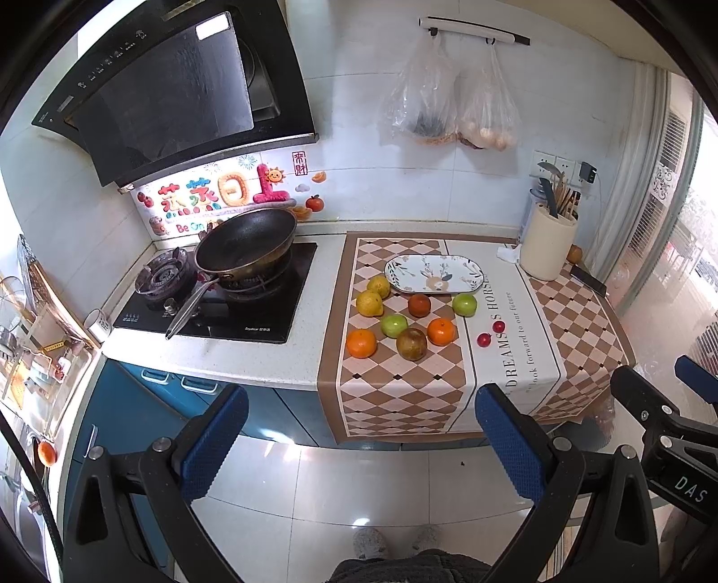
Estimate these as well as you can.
Would choosing the orange at 360,341 be an error if the request was for whichever of the orange at 360,341 and the black wok is further left in the image?
yes
Assuming the lens faces north, is the black wok west or east of the orange at 360,341?
west
If a sorter got both items wrong, which would it have put in the 'large' bin: the orange at 360,341 or the patterned oval plate at 415,274?
the orange
Cutting away the image from the top down, is the black wok gone before the orange at 360,341?
yes
If the patterned oval plate at 415,274 and the orange at 360,341 were moved into a crowded drawer, which would need the smaller clear patch, the patterned oval plate at 415,274 or the orange at 360,341?
the orange
